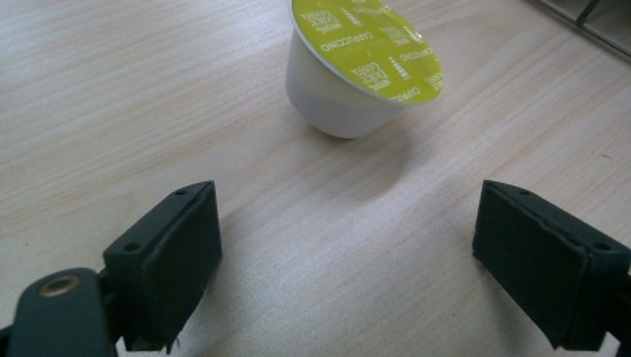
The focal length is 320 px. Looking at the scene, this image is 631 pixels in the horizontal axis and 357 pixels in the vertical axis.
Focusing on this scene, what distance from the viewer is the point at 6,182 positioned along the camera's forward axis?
0.369 feet

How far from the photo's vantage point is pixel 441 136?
0.12 meters

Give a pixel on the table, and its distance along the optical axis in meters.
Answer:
(112, 112), 0.127 meters

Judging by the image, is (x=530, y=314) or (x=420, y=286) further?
(x=420, y=286)

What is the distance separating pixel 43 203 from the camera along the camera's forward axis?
4.28 inches

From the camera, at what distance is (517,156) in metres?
0.12

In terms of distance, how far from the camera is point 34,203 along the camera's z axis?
109mm

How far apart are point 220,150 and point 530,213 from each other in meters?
0.10

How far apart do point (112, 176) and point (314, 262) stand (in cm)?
7.8

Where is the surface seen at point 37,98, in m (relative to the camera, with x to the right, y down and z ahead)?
(-0.113, -0.033, 0.130)

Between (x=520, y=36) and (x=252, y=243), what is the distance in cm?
15.2

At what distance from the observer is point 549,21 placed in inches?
6.09

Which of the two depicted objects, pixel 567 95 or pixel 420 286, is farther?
pixel 567 95

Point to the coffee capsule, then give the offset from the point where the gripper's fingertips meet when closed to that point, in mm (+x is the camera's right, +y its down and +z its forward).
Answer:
[350,73], offset (0, -36, -26)

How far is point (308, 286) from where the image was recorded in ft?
0.32

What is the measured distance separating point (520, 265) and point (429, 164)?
0.164 ft

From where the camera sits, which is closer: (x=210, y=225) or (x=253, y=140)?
(x=210, y=225)

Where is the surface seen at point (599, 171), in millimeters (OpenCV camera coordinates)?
(102, -3, 115)

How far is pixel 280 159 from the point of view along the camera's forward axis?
117 millimetres
